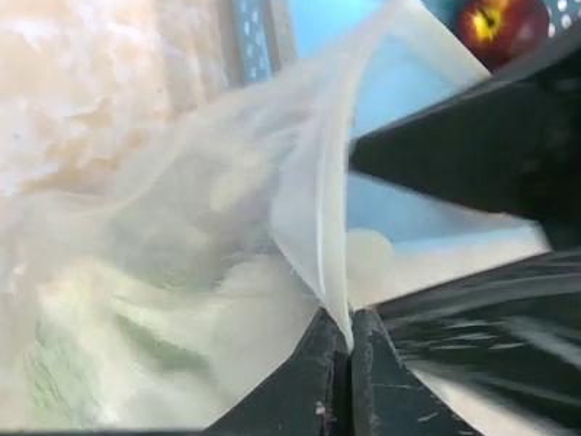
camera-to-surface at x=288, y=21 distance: 35 cm.
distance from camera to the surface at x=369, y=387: 9 cm.
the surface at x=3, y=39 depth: 36 cm.
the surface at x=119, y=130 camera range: 37 cm.
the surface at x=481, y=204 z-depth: 23 cm.
